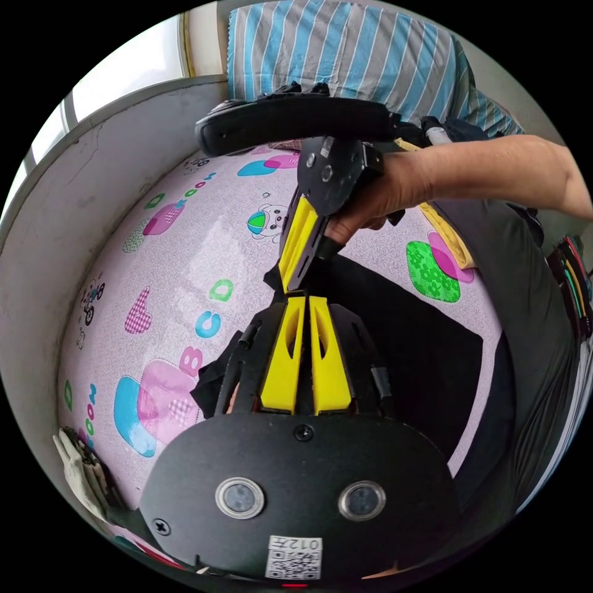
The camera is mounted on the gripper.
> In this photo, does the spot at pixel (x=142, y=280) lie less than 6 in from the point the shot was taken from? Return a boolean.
false
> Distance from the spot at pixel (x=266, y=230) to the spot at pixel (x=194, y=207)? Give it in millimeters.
248
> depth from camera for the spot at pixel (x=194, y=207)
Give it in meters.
0.377
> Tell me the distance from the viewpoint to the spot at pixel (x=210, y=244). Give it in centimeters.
31.4
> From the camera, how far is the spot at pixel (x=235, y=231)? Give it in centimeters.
32.5
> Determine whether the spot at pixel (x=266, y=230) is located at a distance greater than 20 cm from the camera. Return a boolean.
true
